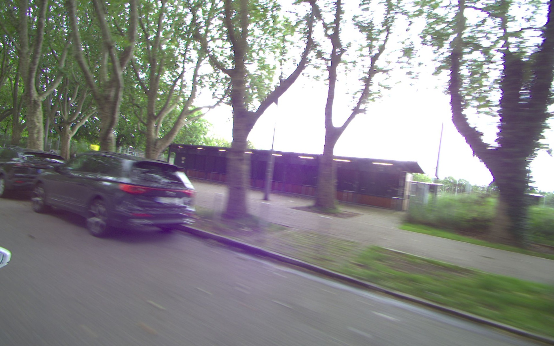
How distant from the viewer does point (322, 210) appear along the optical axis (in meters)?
13.8

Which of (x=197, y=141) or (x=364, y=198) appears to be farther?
(x=197, y=141)

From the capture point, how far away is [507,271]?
22.3 feet

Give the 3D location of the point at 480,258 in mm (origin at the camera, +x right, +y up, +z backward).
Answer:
(5610, -2065, -7896)

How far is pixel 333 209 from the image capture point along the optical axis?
13897mm

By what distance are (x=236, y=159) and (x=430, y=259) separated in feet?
18.4

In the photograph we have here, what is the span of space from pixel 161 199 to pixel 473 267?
7.28 meters

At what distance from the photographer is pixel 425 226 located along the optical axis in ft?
41.4

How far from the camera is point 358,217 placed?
45.5 feet

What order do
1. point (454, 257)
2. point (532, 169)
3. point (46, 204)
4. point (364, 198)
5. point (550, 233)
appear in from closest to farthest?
point (46, 204) → point (454, 257) → point (532, 169) → point (550, 233) → point (364, 198)

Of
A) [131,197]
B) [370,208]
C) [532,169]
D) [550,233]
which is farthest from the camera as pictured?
[370,208]

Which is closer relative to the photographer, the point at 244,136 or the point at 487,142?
the point at 244,136

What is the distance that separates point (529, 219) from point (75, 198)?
46.5ft

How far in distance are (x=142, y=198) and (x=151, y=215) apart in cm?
36

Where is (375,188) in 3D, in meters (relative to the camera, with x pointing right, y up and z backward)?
(7.21, -0.56, -21.13)

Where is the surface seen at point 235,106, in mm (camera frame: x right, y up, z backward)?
(-1208, 2013, -8027)

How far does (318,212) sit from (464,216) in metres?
6.25

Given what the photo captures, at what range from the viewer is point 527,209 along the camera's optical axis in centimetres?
1035

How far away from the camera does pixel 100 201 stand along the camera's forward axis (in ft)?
19.1

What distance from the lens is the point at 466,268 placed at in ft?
21.7

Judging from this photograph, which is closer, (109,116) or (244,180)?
(244,180)

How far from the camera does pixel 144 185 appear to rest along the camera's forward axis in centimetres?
551

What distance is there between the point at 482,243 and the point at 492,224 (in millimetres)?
2015
